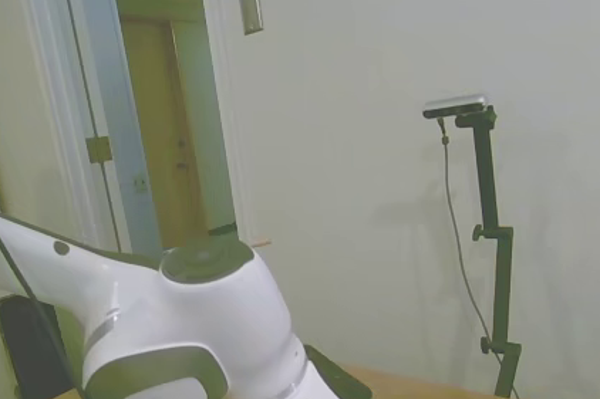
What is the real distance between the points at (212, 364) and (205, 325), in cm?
3.2
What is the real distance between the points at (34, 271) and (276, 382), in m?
0.227
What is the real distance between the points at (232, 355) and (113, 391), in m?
0.093
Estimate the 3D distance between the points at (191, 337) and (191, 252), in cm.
6.6
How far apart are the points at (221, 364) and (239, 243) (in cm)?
9.6
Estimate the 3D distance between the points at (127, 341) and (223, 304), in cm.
8.0
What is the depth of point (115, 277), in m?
0.505
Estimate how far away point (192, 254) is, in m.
0.430
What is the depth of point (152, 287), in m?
0.431
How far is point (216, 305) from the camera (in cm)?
41.3
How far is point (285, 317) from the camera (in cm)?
45.7
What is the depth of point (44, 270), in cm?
48.0
